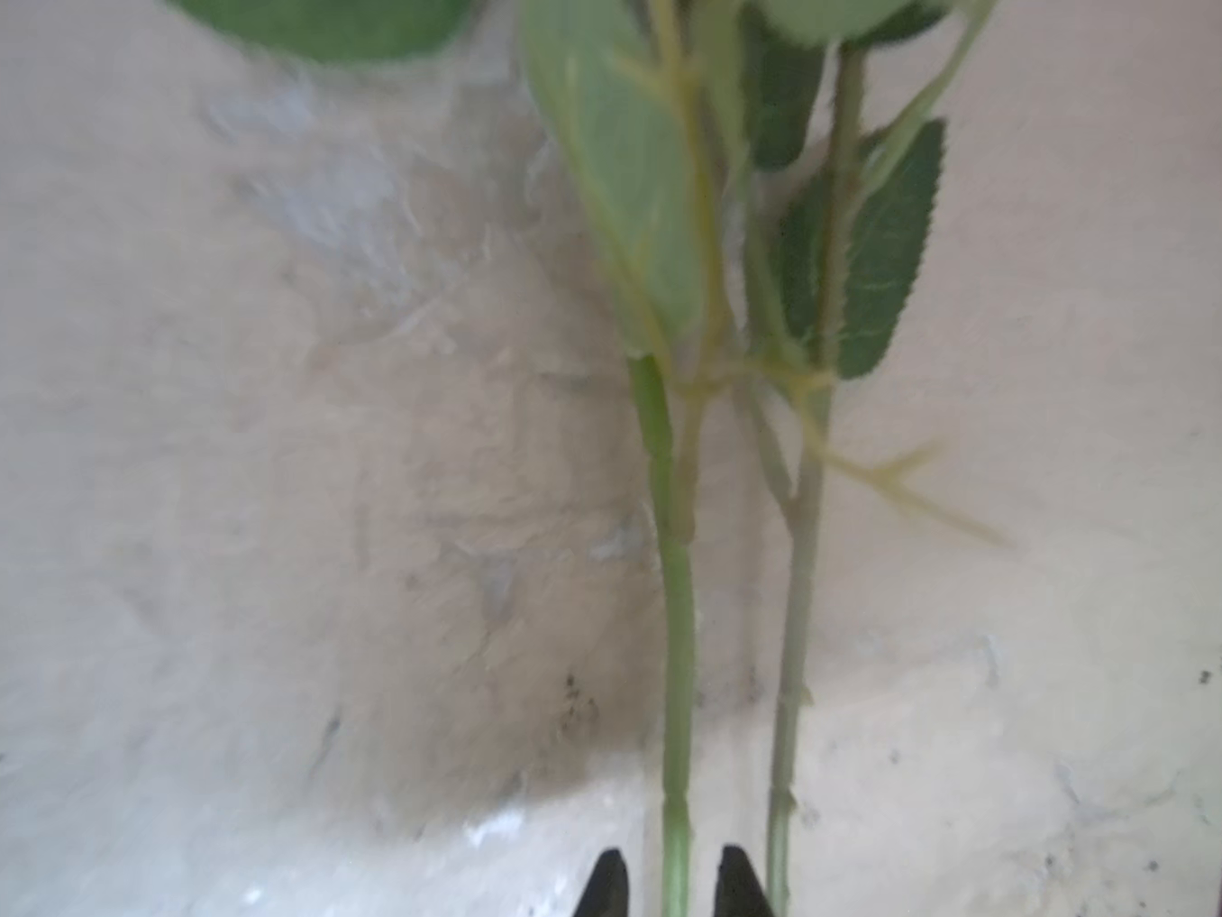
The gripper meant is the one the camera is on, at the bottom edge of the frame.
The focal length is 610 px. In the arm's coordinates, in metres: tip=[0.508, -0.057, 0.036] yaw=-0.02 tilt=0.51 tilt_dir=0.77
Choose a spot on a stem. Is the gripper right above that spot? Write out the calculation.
Stem: pixel (644, 370)
Going straight down, the gripper lands at: (633, 818)
Gap right in the image ≈ 0.000 m
Gap up in the image ≈ 0.075 m
Image right, in the arm's axes = (cos(yaw), sin(yaw)) = (cos(-0.02), sin(-0.02)) = (1.000, -0.020)
Image up, in the arm's axes = (-sin(yaw), cos(yaw)) = (0.020, 1.000)
Move = gap right × image right + gap up × image up = 0.000 × (1.000, -0.020) + 0.075 × (0.020, 1.000) = (0.002, 0.075) m
Target = tip + move = (0.508, -0.057) + (0.002, 0.075) = (0.510, 0.018) m
Length of the move = √(0.002² + 0.075²) = 0.075 m
Lined up (within 0.02 m)? 0.075 ≥ 0.02, so no
